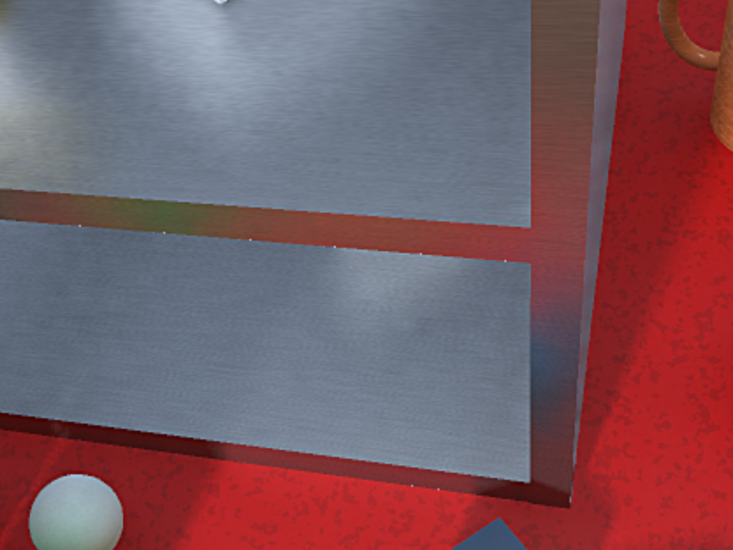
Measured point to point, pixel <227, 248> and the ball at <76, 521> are 17.2 cm apart.
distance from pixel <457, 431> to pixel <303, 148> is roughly 16.4 cm
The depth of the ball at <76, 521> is 45.6 cm.
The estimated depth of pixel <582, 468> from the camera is 48.8 cm.
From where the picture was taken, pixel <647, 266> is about 55.7 cm away.
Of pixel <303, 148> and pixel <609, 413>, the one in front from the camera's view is pixel <303, 148>.
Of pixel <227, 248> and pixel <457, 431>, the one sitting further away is pixel <227, 248>.
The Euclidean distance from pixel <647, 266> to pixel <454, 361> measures 11.6 cm.
